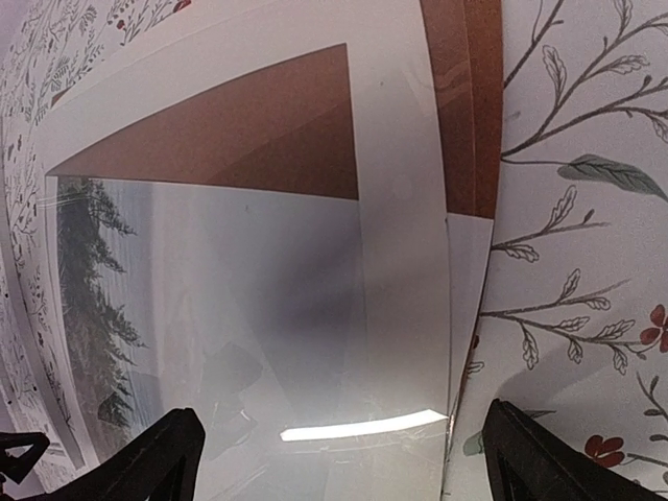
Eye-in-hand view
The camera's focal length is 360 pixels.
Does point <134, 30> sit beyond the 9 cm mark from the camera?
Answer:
Yes
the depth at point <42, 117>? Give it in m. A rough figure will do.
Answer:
0.22 m
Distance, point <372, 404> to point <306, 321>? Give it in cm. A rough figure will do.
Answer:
4 cm
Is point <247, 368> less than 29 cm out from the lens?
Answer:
Yes
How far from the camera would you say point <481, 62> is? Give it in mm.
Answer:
86 mm
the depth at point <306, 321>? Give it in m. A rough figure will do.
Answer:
0.12 m
